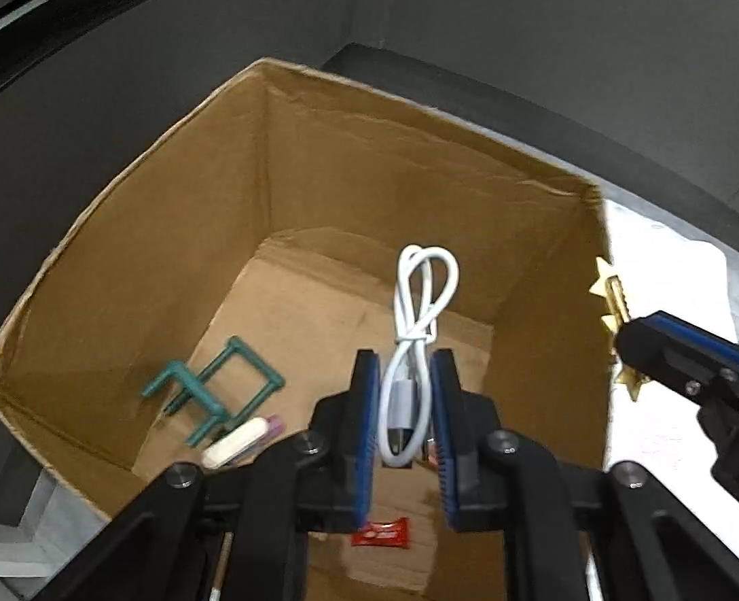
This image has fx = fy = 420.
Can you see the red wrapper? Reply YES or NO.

YES

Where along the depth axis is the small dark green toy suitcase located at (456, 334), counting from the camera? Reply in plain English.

I can't answer that: there isn't a small dark green toy suitcase in the photo.

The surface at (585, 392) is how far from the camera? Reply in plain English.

The surface at (585, 392) has a depth from the camera of 19.1 centimeters.

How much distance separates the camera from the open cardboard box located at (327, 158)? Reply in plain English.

From the look of it, the open cardboard box located at (327, 158) is 32.9 centimeters from the camera.

